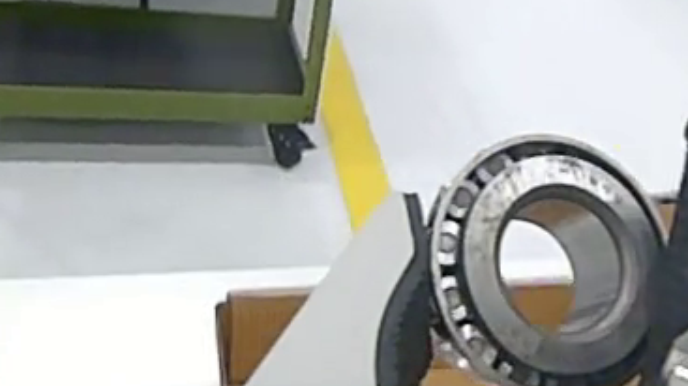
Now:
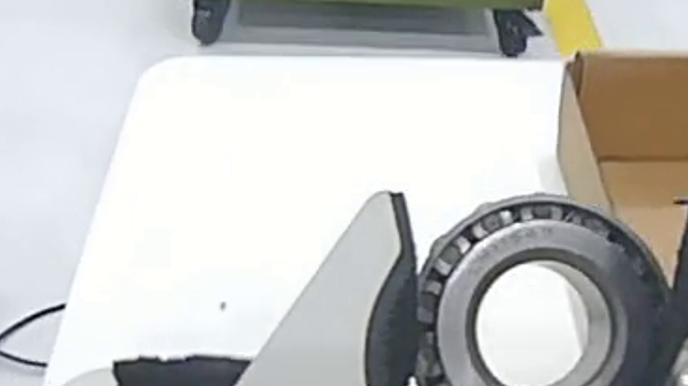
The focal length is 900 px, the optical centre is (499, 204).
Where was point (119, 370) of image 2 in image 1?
out of view
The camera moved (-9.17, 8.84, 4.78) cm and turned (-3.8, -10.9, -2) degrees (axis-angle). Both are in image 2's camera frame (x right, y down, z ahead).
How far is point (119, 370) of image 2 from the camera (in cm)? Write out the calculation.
Same point in image 1: out of view, so can't triangulate
Estimated depth ≈ 24.7 cm
